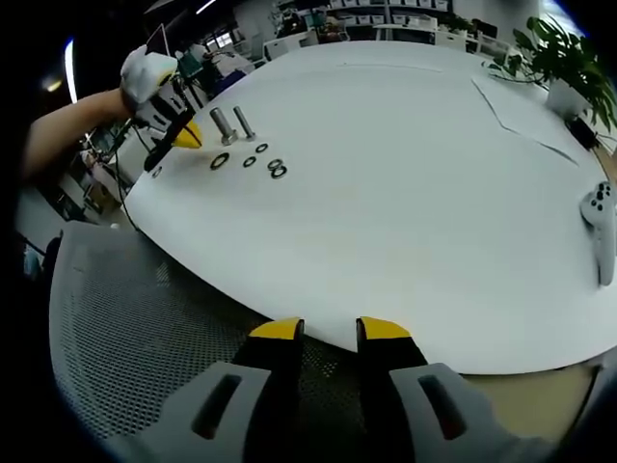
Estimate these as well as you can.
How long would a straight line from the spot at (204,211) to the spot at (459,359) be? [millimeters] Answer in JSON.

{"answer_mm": 291}

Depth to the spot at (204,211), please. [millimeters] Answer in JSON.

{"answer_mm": 222}

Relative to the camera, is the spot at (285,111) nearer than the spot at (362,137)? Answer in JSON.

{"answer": false}

